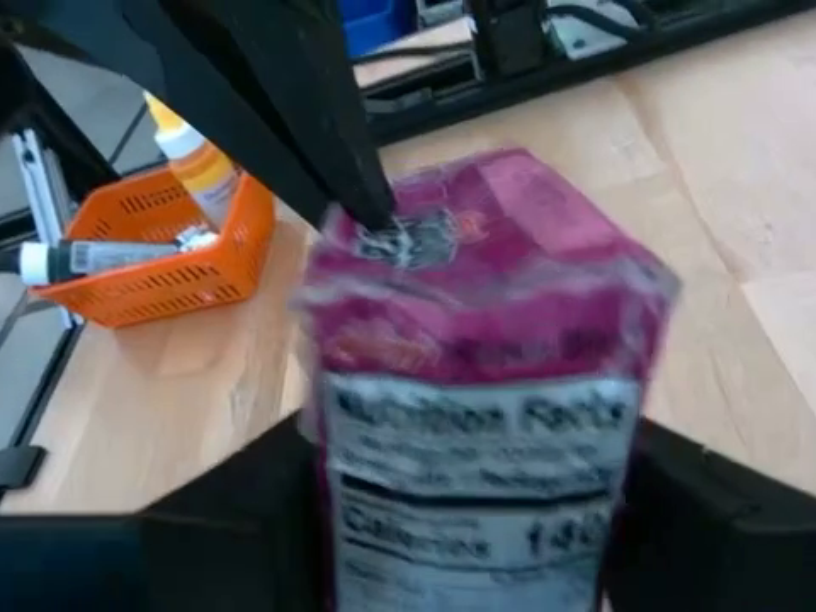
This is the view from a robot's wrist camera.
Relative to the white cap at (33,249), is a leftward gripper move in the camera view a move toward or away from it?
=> toward
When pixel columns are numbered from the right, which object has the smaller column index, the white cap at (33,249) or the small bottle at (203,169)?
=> the small bottle
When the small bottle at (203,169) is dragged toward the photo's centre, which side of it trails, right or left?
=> left
